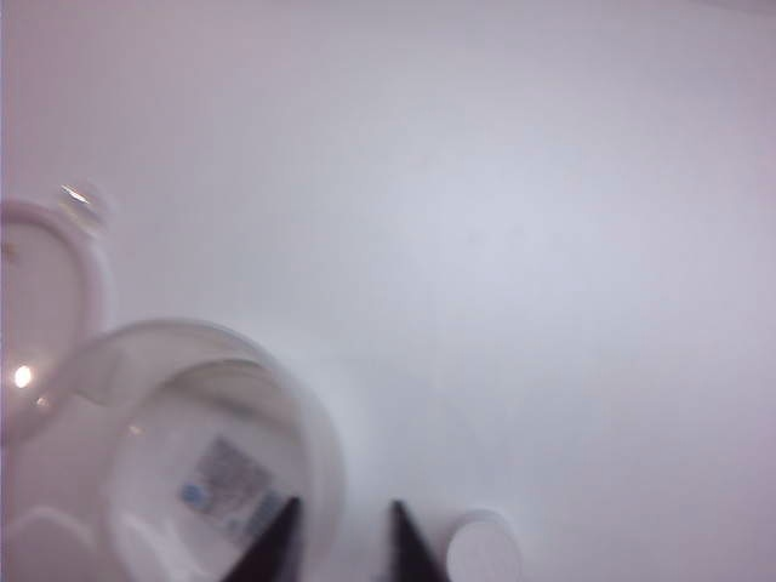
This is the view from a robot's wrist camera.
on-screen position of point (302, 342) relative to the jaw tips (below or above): above
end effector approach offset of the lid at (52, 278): 24.6 centimetres
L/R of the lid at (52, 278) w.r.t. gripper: left
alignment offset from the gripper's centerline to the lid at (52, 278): left: 22.0 centimetres and down: 10.2 centimetres
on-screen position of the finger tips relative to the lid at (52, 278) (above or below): below
